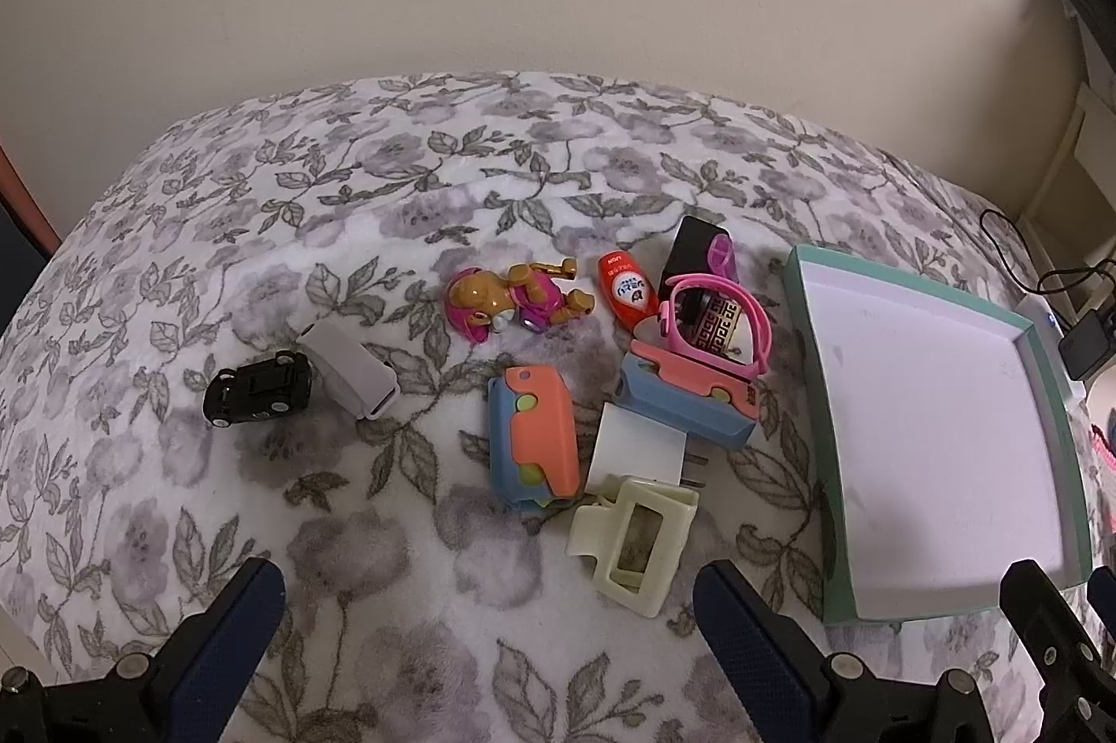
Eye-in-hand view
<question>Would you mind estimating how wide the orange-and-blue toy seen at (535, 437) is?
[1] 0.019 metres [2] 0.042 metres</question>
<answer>[2] 0.042 metres</answer>
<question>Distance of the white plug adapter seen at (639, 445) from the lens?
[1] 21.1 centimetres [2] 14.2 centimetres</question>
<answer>[1] 21.1 centimetres</answer>
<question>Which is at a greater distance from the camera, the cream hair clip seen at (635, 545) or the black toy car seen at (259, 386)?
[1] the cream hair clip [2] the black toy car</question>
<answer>[2] the black toy car</answer>
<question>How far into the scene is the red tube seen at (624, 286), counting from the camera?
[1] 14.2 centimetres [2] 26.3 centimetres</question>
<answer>[2] 26.3 centimetres</answer>
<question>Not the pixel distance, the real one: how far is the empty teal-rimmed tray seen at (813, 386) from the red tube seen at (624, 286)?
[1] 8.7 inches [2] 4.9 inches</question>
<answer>[2] 4.9 inches</answer>
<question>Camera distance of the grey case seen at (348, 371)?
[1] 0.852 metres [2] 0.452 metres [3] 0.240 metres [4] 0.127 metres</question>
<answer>[3] 0.240 metres</answer>
